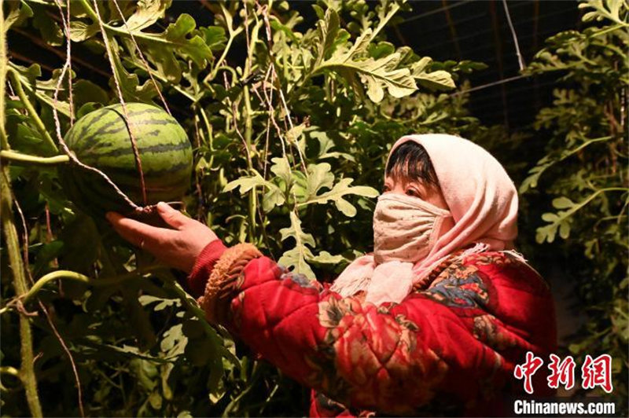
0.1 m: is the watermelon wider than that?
Yes.

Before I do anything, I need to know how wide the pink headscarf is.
0.32 m.

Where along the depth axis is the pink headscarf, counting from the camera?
1.42 m.

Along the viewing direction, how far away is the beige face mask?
1.45 m.

